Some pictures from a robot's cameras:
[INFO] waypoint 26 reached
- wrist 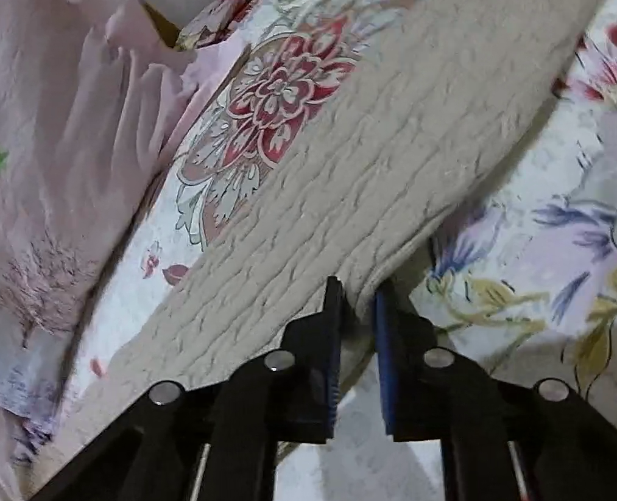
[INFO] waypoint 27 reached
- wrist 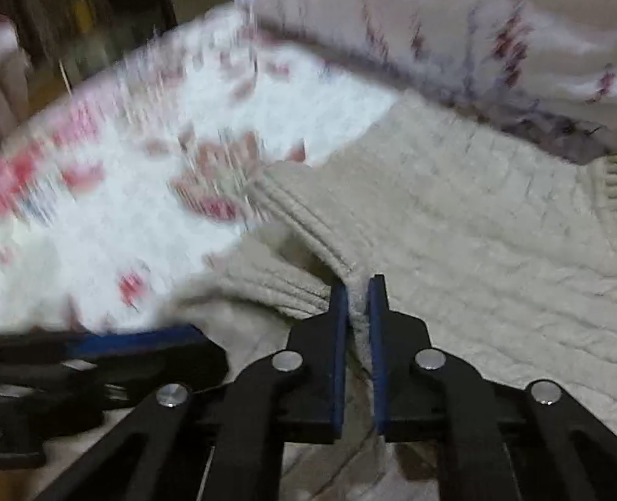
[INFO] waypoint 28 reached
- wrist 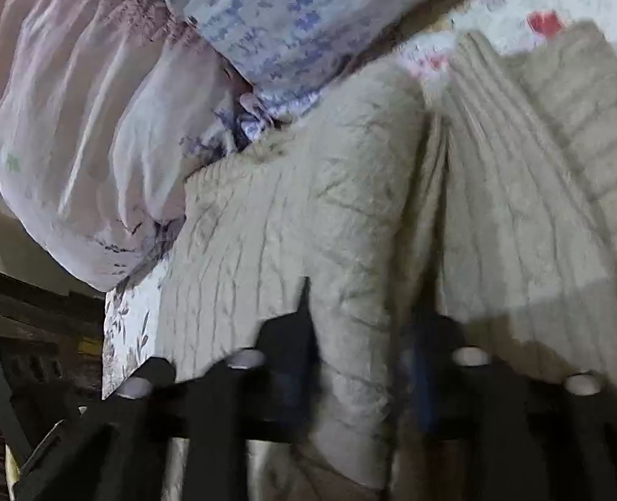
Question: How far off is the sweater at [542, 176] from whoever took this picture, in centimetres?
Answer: 9.4 centimeters

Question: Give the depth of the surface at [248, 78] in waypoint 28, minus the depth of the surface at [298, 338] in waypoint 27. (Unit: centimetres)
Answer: 15.1 centimeters

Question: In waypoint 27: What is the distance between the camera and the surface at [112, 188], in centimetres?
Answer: 27.0 centimeters

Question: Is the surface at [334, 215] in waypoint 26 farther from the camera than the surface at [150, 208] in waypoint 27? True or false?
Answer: false

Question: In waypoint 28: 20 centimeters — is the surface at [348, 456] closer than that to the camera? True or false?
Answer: true

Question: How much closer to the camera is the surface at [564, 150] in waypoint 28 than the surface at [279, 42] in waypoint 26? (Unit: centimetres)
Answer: 14.0 centimeters

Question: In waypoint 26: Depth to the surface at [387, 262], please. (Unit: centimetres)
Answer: 13.2 centimeters

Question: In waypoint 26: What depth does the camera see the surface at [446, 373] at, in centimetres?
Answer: 7.6 centimeters

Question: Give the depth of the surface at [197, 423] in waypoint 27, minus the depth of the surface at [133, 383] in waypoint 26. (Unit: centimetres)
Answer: -13.6 centimeters

